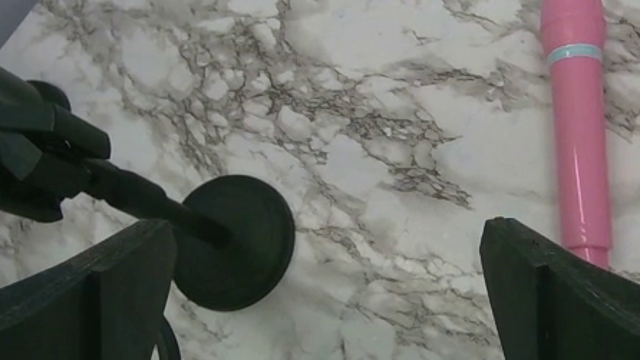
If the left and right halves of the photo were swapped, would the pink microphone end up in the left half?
Yes.

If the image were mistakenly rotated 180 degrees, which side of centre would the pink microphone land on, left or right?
Left.

